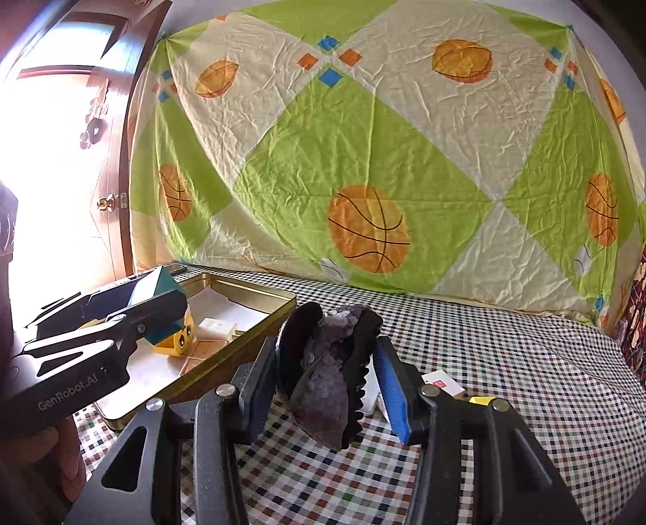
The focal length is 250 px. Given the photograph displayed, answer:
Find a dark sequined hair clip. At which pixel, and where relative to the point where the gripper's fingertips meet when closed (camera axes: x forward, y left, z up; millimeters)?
(329, 376), offset (-30, 0, -5)

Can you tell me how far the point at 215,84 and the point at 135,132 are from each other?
1.093 feet

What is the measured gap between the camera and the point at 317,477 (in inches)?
5.41

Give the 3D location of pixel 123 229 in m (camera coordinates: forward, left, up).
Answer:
(0.621, 0.687, 0.164)

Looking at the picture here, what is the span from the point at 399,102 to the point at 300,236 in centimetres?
32.6

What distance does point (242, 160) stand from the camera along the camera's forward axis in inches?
18.31

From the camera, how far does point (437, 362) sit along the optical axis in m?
0.275

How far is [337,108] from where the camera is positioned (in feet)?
1.259

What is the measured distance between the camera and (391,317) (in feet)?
1.285

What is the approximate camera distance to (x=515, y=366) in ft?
0.815

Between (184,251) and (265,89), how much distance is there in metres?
0.450

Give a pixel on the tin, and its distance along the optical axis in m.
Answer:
(258, 297), 0.374 m

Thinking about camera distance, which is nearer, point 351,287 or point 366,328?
point 366,328

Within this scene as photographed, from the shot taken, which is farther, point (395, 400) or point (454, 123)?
point (454, 123)

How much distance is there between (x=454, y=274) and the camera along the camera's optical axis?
41.1cm

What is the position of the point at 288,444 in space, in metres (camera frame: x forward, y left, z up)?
(0.166, 0.030, -0.134)

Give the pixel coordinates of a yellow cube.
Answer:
(482, 400)

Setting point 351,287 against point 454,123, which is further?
point 351,287

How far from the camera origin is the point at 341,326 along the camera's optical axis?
0.362 ft

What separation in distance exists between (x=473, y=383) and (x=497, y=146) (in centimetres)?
39.3
